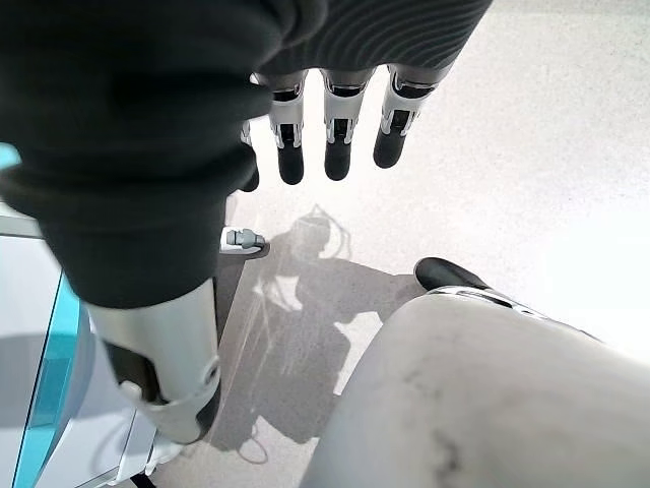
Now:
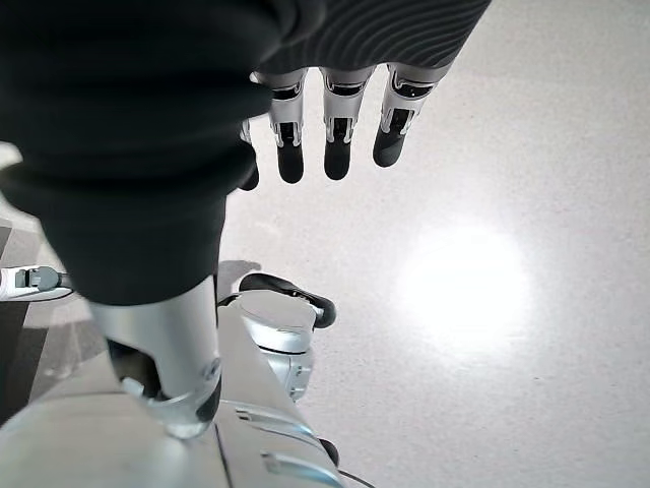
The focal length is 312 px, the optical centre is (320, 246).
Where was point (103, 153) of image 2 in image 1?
on the gripper
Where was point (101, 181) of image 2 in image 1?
on the gripper
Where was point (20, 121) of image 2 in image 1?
on the gripper
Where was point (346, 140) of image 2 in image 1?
on the gripper
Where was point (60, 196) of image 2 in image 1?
on the gripper
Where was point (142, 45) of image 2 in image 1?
on the gripper
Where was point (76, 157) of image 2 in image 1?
on the gripper
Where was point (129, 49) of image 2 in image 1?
on the gripper
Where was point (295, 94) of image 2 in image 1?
on the gripper
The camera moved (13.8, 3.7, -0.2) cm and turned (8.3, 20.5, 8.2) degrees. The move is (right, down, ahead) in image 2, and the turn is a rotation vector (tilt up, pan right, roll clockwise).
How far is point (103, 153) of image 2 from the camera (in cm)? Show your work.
Match in image 1: it moves with the camera, so can't triangulate
Estimated depth ≈ 4.6 cm
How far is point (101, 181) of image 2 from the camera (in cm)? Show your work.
Match in image 1: it moves with the camera, so can't triangulate
Estimated depth ≈ 4.8 cm
